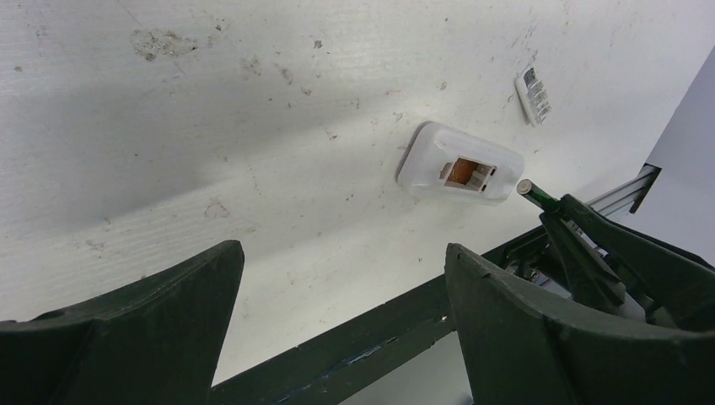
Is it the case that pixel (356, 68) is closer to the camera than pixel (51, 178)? no
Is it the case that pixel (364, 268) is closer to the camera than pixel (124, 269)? no
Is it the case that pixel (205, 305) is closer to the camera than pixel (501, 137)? yes
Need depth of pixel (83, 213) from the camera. 150mm
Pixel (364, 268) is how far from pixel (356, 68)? 155mm
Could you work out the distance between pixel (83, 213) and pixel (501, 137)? 281mm
